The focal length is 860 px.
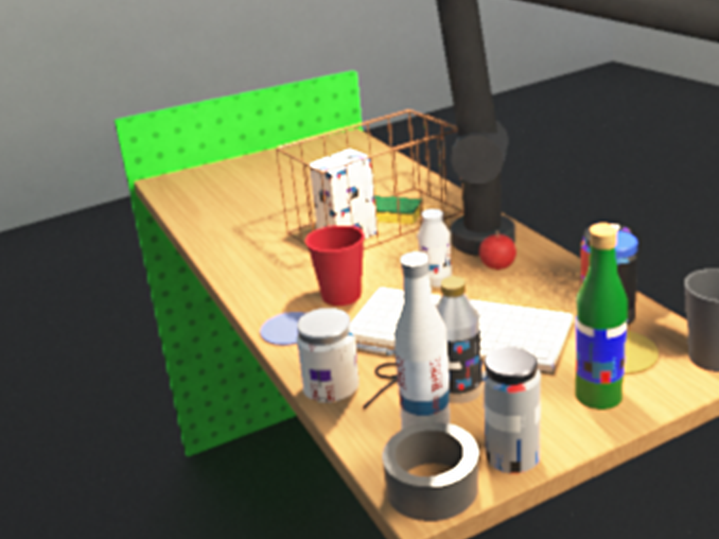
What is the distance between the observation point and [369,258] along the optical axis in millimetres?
1472

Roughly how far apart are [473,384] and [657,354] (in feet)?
0.851

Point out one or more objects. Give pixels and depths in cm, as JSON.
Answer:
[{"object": "jar", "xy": [511, 409], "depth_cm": 93.0}, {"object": "cup", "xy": [337, 265], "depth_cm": 129.4}]

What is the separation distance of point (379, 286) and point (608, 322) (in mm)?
462

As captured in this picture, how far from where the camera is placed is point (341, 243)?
1364 millimetres

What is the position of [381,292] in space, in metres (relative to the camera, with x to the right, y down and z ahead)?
(0.034, 0.035, 1.331)

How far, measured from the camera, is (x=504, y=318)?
4.041 ft

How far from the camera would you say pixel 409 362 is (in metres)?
0.989

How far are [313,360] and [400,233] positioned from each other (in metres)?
0.488

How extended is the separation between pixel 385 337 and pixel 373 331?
0.074 feet

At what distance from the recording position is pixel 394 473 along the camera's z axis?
0.928m

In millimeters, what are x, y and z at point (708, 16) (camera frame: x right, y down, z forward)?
(513, -372, 1222)

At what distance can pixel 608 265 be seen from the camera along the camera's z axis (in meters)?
0.982

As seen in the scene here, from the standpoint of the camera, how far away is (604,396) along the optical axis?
1.049m

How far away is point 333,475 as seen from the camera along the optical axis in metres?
2.119
